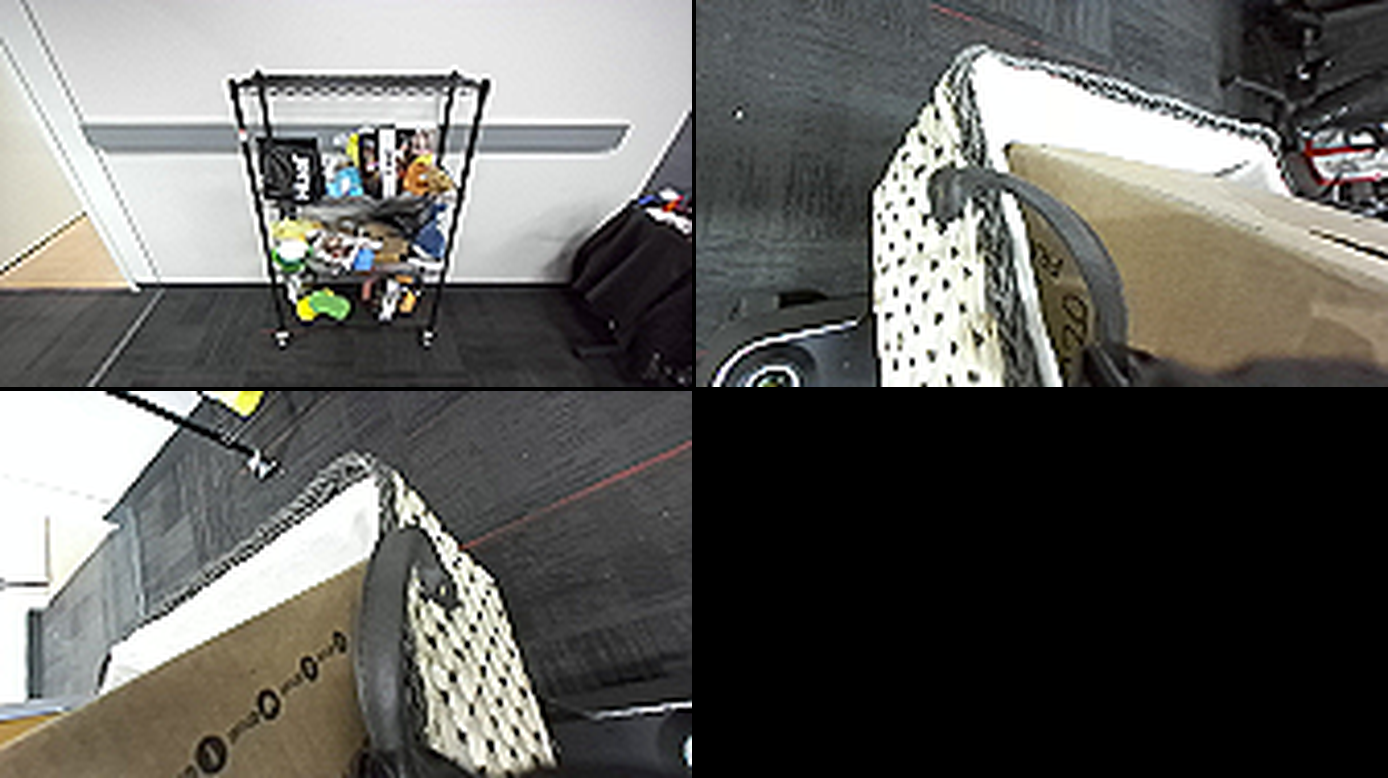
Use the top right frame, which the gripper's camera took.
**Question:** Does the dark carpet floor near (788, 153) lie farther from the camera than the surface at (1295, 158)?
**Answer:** No

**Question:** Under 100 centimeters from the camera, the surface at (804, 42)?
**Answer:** Yes

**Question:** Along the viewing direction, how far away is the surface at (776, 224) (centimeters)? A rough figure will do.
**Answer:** Around 68 centimeters

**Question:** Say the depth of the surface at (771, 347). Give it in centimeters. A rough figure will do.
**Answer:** Around 45 centimeters

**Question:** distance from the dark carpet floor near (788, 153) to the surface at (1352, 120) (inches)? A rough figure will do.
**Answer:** Around 69 inches

